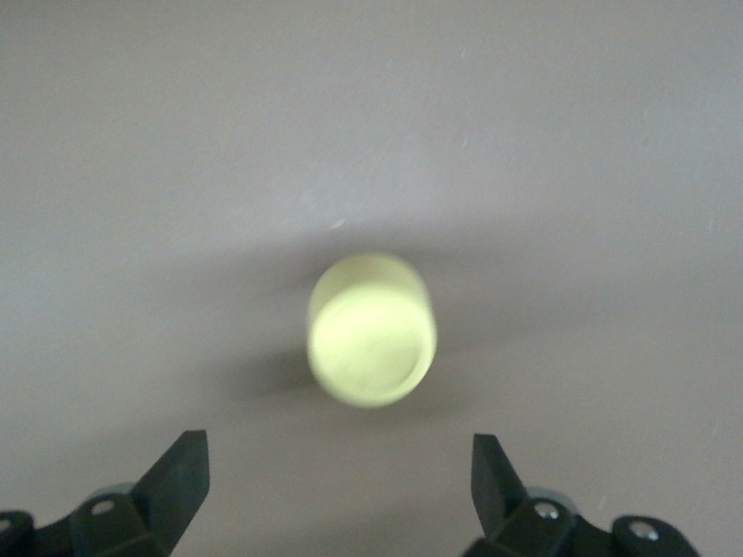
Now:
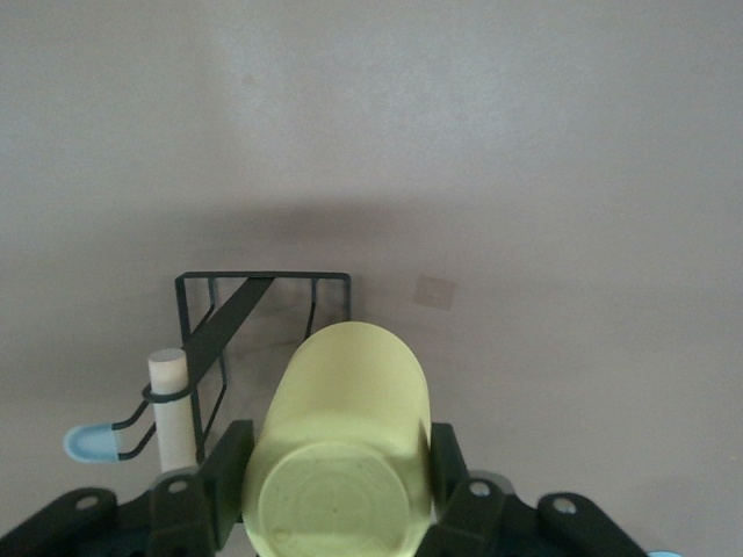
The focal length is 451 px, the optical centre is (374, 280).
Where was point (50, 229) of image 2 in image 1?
out of view
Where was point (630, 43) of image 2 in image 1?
[242, 358]
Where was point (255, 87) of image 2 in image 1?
out of view
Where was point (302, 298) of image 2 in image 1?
out of view
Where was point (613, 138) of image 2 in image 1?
[256, 448]
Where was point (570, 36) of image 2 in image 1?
[177, 362]
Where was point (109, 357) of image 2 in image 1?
out of view
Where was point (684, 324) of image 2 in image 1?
out of view
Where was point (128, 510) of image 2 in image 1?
on the gripper
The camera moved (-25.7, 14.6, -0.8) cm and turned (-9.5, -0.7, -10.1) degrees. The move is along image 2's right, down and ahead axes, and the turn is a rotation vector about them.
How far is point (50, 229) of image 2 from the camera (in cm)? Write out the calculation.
Match in image 1: out of view, so can't triangulate
Depth ≈ 33.6 cm
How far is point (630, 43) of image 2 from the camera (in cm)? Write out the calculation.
Match in image 1: (242, 358)
Lens distortion: small
Corrected for the turn = (242, 358) rotated by (9.5, 0.7, 10.1) degrees = (244, 259)
Parallax in x = 244 - 630 = -386 px
Pixels from centre = 244 - 374 = -130 px
Depth = (focal length × move right - pixels from centre × move ahead) / parallax = (451 × (-25.7) - (-130) × (-0.8)) / (-386) = (-11590.7 - 104) / (-386) = -11694.7 / (-386) = 30.3 cm
